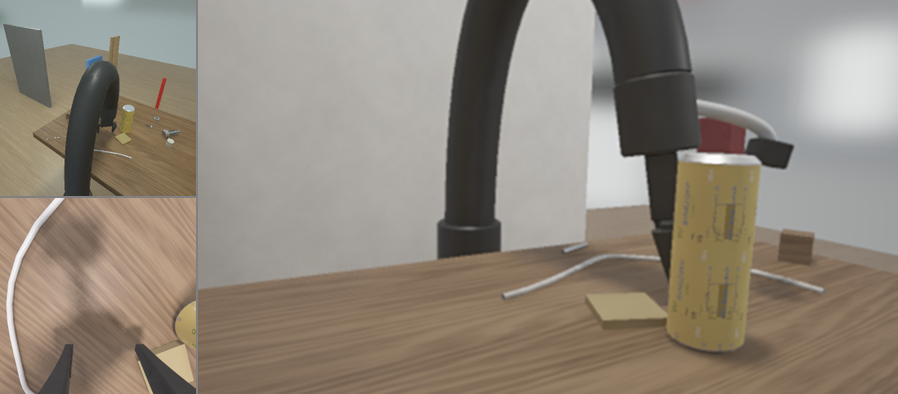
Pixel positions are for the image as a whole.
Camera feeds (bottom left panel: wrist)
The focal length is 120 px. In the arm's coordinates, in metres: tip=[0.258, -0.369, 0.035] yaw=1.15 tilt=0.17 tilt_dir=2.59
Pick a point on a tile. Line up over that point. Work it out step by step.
Tile: pixel (172, 359)
Where the gripper would land: (101, 337)
Gap right in the picture ≈ 0.080 m
Gap up in the picture ≈ -0.023 m
Picture right, in the arm's axes = (cos(yaw), sin(yaw)) = (cos(1.15), sin(1.15)) = (0.408, 0.913)
Picture up, in the arm's axes = (-sin(yaw), cos(yaw)) = (-0.913, 0.408)
Move = gap right × picture right + gap up × picture up = 0.080 × (0.408, 0.913) + (-0.023) × (-0.913, 0.408) = (0.054, 0.064) m
Goal = tip + move = (0.258, -0.369) + (0.054, 0.064) = (0.312, -0.305) m
Distance to move = √(0.054² + 0.064²) = 0.084 m
Already lined up (within 0.02 m)? 0.084 ≥ 0.02, so no
